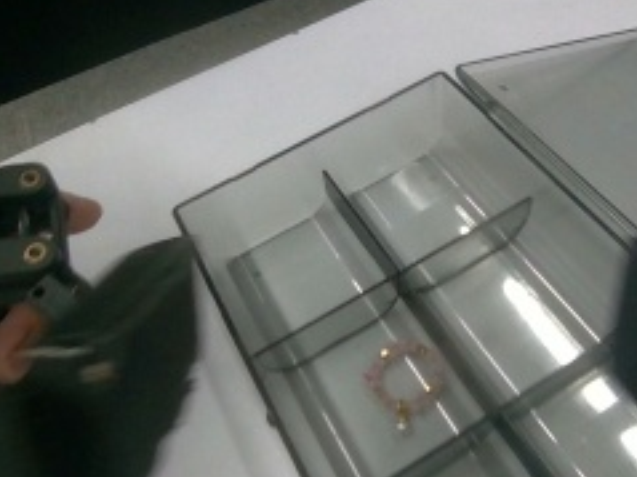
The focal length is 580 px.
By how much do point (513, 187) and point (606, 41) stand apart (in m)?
0.117

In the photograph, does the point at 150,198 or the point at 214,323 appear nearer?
the point at 214,323

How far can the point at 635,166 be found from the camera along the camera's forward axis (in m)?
0.244

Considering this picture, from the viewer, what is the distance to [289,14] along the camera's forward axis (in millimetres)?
1368

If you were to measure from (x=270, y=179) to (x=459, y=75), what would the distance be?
0.092m

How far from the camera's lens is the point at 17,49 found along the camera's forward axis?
3.632 feet

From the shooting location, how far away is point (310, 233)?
255 mm

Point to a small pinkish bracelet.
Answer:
(403, 385)

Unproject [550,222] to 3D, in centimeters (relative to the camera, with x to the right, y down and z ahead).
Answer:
(8.9, -0.6, 21.6)

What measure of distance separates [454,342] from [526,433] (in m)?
0.040

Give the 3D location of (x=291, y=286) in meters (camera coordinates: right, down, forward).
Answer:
(-0.011, 0.020, 0.243)

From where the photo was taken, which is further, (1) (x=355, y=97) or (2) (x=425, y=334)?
(1) (x=355, y=97)

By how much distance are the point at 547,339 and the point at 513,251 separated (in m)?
0.039

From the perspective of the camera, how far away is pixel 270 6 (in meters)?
1.387

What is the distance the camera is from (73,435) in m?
0.067

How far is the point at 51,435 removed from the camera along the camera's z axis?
67 millimetres

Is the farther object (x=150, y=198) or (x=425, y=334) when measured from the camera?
(x=150, y=198)

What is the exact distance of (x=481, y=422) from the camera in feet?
0.589
